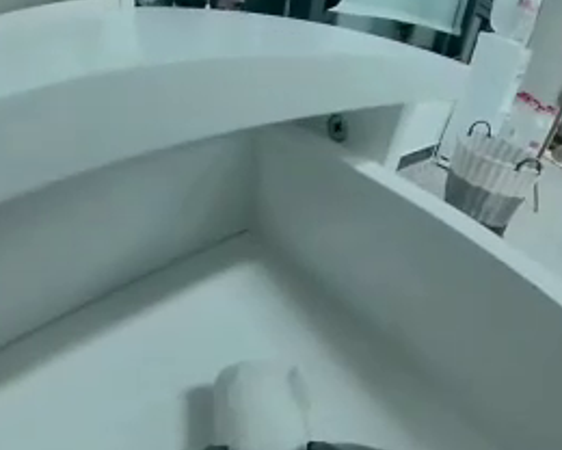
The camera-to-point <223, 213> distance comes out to 19.1 centimeters.
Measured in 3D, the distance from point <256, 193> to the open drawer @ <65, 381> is 14.3 centimeters.
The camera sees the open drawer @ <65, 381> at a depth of 11.6 centimeters.
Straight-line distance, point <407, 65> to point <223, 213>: 12.4 centimeters.
